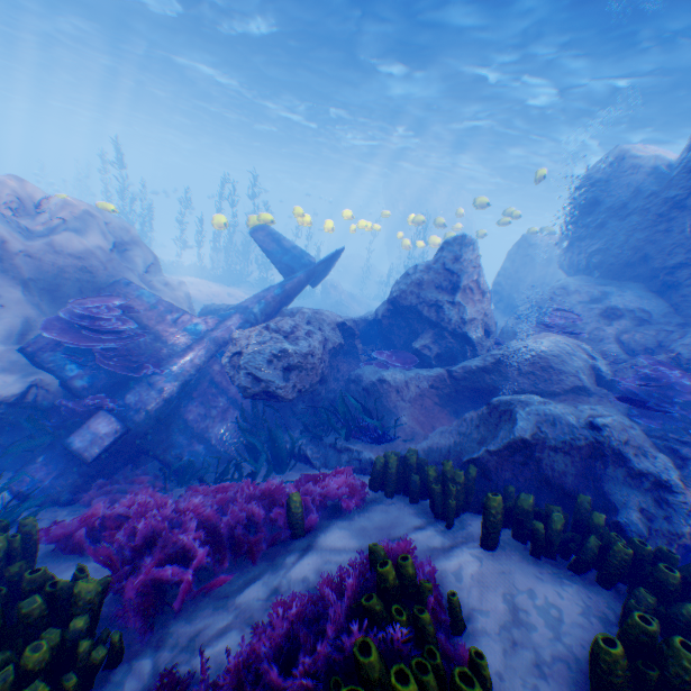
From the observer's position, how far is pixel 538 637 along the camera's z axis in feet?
9.22

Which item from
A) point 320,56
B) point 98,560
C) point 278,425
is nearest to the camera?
point 98,560

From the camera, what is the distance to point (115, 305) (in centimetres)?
773

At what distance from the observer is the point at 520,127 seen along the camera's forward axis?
20684 mm

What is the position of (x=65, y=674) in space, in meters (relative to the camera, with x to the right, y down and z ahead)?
(-1.85, 2.18, 2.38)

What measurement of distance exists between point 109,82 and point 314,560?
36804 mm

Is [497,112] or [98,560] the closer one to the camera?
[98,560]

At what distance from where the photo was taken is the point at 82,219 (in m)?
9.32

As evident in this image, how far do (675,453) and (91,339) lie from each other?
10.2 m

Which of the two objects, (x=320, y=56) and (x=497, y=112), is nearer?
(x=320, y=56)

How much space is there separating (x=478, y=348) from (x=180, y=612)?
7.27m

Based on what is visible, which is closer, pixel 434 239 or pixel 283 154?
pixel 434 239

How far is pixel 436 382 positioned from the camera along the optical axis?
796 cm

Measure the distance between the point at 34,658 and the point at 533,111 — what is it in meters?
24.4

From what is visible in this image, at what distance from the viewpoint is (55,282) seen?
28.0ft

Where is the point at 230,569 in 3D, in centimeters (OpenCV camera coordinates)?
(-123, 242, 387)

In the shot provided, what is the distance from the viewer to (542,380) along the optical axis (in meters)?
6.82

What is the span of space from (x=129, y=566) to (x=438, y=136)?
28241mm

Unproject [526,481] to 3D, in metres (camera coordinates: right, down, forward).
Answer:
(2.43, 1.82, 4.76)

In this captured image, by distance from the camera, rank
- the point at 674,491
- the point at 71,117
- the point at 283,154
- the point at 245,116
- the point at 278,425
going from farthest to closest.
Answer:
the point at 71,117 > the point at 283,154 > the point at 245,116 > the point at 278,425 > the point at 674,491

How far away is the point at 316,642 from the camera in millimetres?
2470

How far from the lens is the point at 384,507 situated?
182 inches

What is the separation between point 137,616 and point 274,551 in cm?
140
